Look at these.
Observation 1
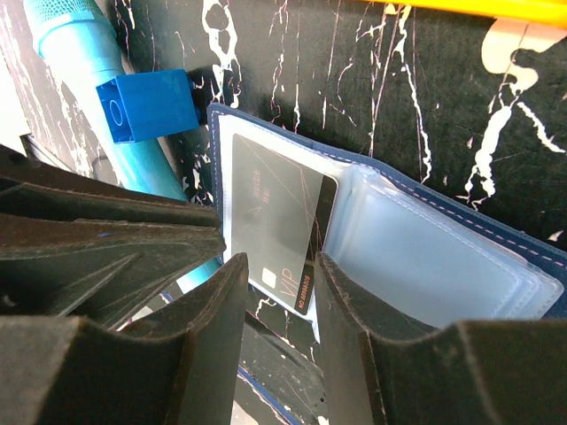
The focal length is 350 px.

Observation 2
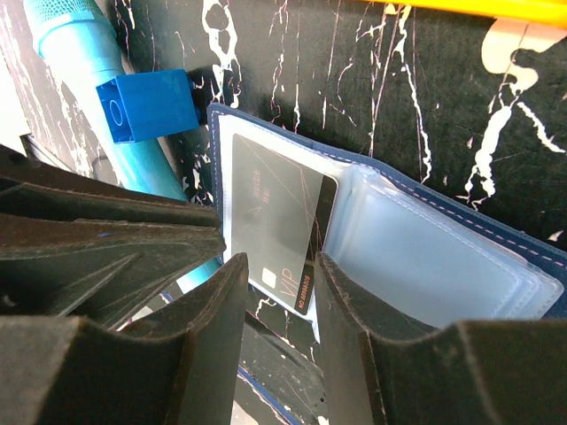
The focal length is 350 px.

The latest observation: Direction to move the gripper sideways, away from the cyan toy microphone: right.
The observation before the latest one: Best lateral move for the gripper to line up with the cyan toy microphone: left.
